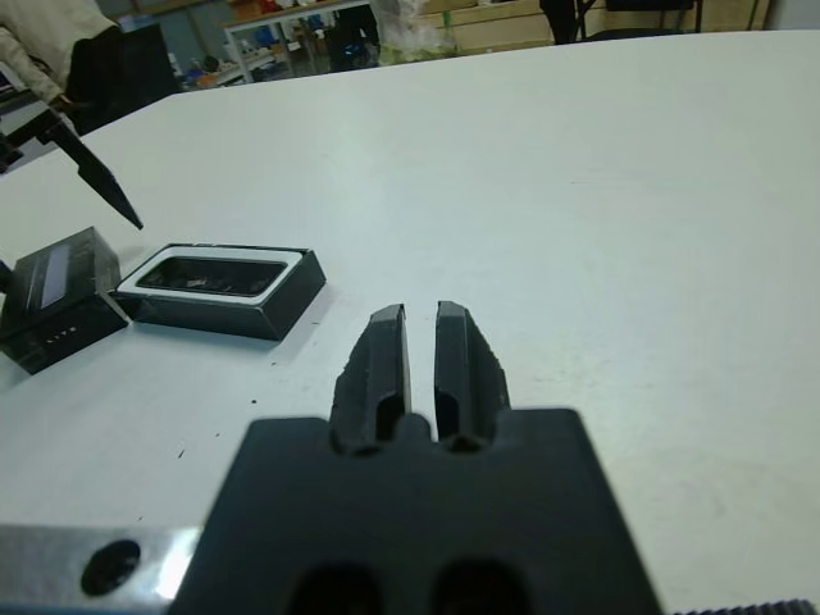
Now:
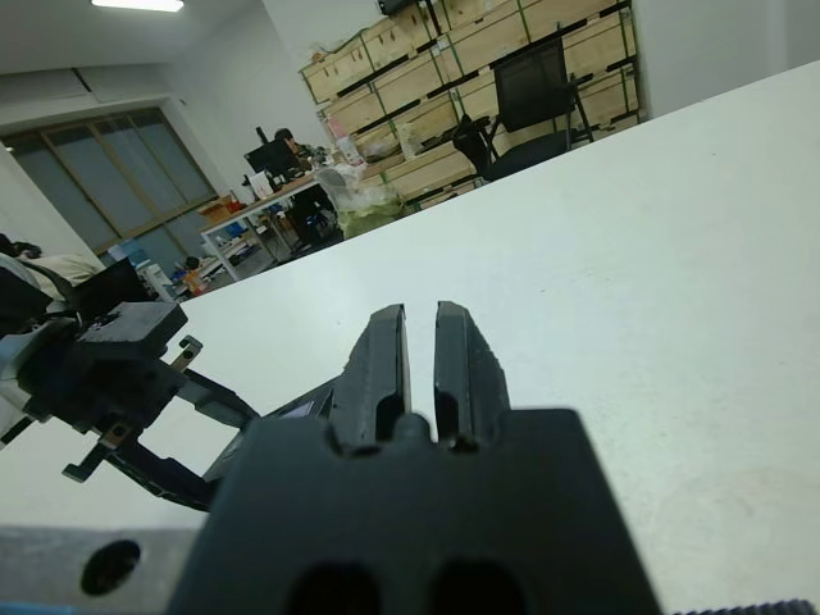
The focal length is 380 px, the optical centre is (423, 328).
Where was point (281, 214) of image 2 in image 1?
[319, 33]
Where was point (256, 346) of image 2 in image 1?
[232, 158]
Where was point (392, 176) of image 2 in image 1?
[457, 20]
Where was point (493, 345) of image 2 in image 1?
[492, 226]
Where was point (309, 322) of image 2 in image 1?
[297, 147]
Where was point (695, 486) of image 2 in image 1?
[666, 454]
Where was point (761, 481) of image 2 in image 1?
[754, 475]
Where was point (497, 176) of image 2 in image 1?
hidden
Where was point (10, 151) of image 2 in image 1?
out of view
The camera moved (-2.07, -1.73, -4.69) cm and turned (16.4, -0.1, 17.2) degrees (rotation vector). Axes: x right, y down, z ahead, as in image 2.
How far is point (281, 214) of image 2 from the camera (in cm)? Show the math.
Match in image 1: (319, 33)
Lens distortion: small
Without the rotation = (319, 33) rotated by (-16.4, 0.1, -17.2) degrees = (278, 213)
Shift in x = 278 - 281 = -3 px, too small to triangulate
Depth ~ 407.1 cm
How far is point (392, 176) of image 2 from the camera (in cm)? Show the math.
Match in image 1: (457, 20)
Lens distortion: small
Without the rotation = (457, 20) rotated by (-16.4, 0.1, -17.2) degrees = (389, 171)
Shift in y = 171 - 176 = -5 px, too small to triangulate
Depth ~ 254.7 cm
